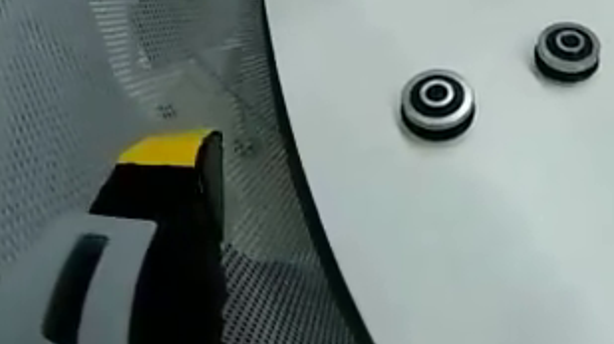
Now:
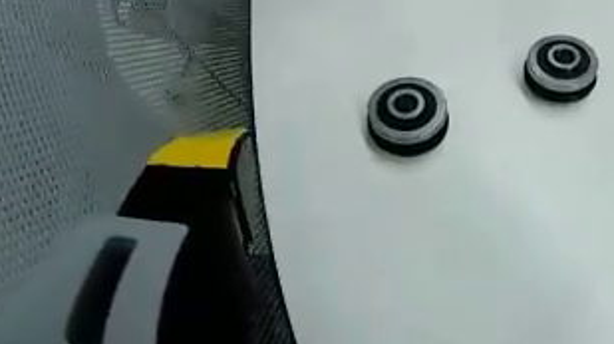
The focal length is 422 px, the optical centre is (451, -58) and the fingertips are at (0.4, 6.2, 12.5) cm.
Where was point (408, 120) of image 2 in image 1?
[439, 108]
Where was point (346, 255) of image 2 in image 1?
[397, 238]
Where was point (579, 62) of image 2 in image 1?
[583, 45]
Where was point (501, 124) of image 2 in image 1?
[518, 105]
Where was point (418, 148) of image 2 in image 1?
[449, 133]
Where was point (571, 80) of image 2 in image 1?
[577, 62]
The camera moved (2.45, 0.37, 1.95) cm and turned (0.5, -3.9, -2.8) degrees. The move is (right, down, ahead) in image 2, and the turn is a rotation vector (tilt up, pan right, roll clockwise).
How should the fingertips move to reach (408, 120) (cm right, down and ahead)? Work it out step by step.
Match in image 1: (439, 108)
Lens distortion: large, but it mostly cancels out here
Corrected for the turn = (439, 108) rotated by (-0.5, 3.9, 2.8) degrees = (460, 112)
Shift in x = 460 - 408 = 52 px
Pixels from centre = 460 - 451 = 9 px
Depth = (focal length · move right - pixels from centre · move ahead) / shift = (422 · 2.45 - 9 · 1.95) / 52 = (1033.9 - 17.55) / 52 = 1016.35 / 52 = 19.5 cm
Right of the camera ≈ -2.1 cm
Down from the camera ≈ 8.8 cm
Offset = (right, down, depth) - fingertips = (-2.1, 8.8, 19.5) - (0.4, 6.2, 12.5) = (-2.5, 2.6, 7.0) cm
Is that point where the fingertips would close? no
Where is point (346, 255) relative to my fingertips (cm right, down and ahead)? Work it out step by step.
Match in image 1: (397, 238)
Lens distortion: too large to triangulate
Depth ≈ 14.8 cm
Right of the camera ≈ -4.8 cm
Down from the camera ≈ 14.2 cm
Offset = (right, down, depth) - fingertips = (-4.8, 14.2, 14.8) - (0.4, 6.2, 12.5) = (-5.2, 8.0, 2.3) cm
Is that point where the fingertips would close? no
